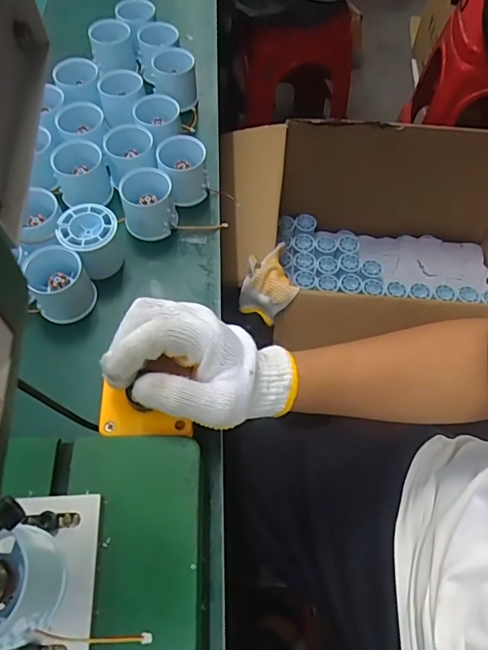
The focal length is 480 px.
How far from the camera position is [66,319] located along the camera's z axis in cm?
45.2

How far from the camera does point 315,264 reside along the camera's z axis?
1.238m

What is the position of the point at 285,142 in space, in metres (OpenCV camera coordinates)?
(0.092, -0.401, 1.053)

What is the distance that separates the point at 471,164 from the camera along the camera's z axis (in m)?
1.128

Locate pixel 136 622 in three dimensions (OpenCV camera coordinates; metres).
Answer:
(-0.063, 0.176, 0.285)

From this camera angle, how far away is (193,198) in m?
0.524

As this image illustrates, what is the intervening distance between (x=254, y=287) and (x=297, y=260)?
443mm

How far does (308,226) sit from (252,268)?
1.722ft

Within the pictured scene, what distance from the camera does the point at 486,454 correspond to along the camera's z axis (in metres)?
0.514

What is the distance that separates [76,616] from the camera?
10.96 inches

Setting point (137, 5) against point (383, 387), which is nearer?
point (383, 387)

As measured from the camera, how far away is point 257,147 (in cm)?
105.9

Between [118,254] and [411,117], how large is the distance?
5.500 feet

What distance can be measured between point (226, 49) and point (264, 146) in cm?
52.7

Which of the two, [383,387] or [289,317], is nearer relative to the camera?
[383,387]

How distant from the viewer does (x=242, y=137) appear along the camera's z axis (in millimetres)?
1063

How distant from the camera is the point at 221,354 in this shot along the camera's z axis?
0.340 m

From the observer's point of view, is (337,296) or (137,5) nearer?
(137,5)

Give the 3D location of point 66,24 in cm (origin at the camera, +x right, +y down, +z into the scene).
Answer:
(-27.4, -46.5, 73.7)

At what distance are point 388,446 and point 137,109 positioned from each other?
48.6 cm

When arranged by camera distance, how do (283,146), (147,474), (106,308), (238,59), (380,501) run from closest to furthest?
(147,474) → (106,308) → (380,501) → (283,146) → (238,59)

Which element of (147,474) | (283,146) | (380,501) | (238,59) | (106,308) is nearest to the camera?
(147,474)

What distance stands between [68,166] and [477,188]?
1039mm
